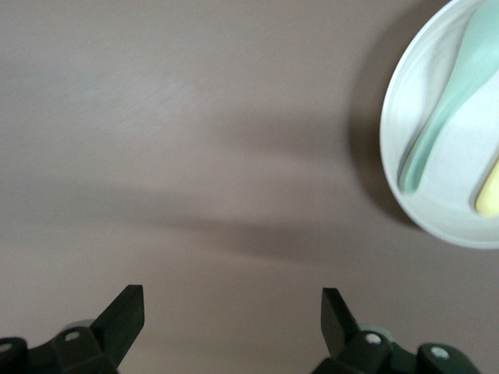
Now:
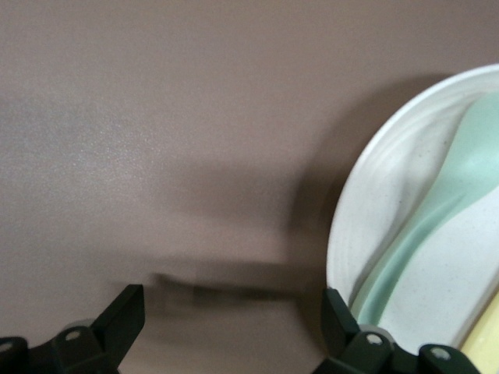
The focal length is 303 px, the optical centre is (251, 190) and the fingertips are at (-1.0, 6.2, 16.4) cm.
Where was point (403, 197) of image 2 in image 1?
[428, 94]
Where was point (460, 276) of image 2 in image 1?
[475, 144]
